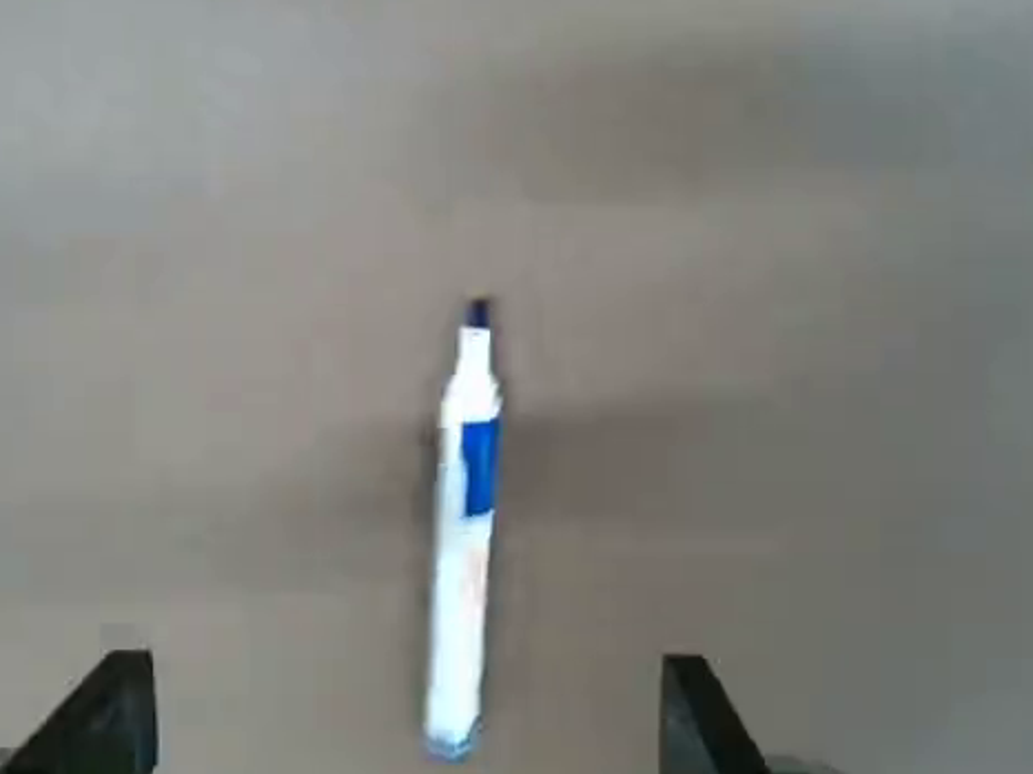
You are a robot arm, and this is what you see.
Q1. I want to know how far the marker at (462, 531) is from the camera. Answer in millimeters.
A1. 239

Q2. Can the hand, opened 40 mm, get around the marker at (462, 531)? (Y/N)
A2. Y

